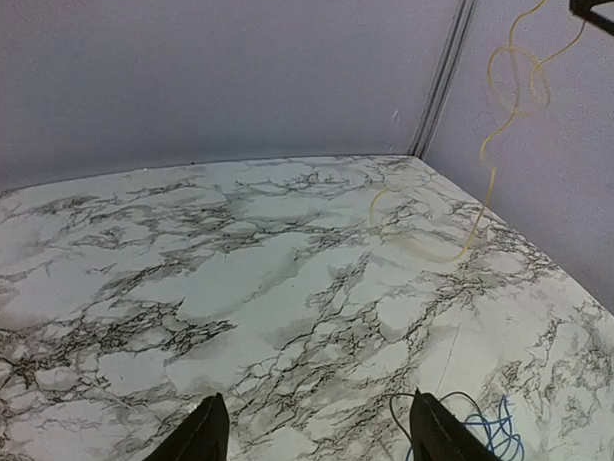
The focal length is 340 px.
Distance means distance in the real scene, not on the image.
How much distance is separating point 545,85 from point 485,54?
160 millimetres

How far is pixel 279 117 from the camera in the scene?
22.93 inches

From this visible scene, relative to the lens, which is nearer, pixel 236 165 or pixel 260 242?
pixel 260 242

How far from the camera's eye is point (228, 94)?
1.672 ft

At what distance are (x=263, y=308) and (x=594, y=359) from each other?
1.436ft

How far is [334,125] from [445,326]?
1.501 feet

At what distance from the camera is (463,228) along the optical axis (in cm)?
52.1

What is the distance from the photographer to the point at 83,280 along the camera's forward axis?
0.936 ft

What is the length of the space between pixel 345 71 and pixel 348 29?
0.08 m

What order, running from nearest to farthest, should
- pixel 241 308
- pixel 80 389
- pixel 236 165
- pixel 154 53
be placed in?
pixel 80 389
pixel 241 308
pixel 154 53
pixel 236 165

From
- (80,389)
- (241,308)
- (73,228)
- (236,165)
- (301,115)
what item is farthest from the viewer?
(301,115)

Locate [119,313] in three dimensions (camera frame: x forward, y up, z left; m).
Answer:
(0.268, -0.074, 0.170)

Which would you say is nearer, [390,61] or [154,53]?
[154,53]

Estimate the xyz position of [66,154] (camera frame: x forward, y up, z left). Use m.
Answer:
(0.421, 0.118, 0.370)

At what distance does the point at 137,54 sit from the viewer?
399mm

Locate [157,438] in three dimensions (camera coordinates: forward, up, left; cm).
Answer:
(18.9, -14.4, 10.6)

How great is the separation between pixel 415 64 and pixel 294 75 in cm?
29.5

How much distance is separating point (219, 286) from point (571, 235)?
0.63 meters

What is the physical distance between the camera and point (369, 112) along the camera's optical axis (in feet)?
2.22

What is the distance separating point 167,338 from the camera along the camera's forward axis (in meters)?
0.26

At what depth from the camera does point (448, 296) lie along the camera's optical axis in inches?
14.73

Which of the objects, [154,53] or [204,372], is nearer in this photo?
[204,372]

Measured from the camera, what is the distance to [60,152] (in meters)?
0.41
